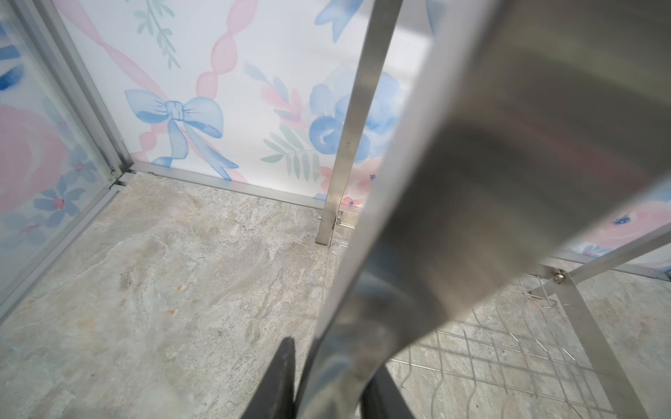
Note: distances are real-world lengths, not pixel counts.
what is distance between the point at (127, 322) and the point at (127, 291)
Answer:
The point at (127, 322) and the point at (127, 291) sit about 3.7 cm from each other.
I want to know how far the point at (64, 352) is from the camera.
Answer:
Along the camera's viewing axis, the point at (64, 352) is 24.2 cm out.
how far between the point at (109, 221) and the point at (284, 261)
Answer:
The point at (284, 261) lies at a distance from the point at (109, 221) of about 25.4 cm.
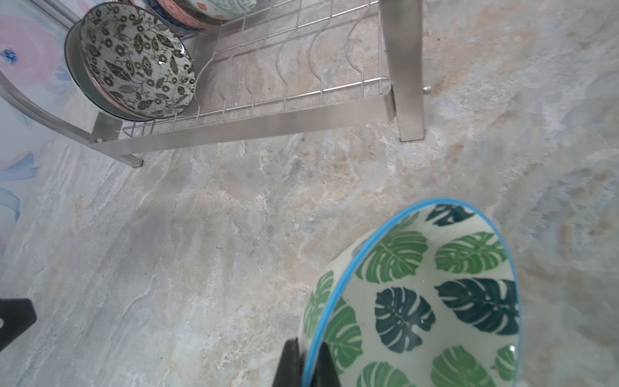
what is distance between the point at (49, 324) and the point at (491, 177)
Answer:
The point at (49, 324) and the point at (491, 177) sit about 56.2 cm from each other.
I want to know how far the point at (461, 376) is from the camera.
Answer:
Along the camera's viewing axis, the point at (461, 376) is 12.6 cm out.
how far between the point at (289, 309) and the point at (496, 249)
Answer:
The point at (496, 249) lies at a distance from the point at (289, 309) of about 17.0 cm.
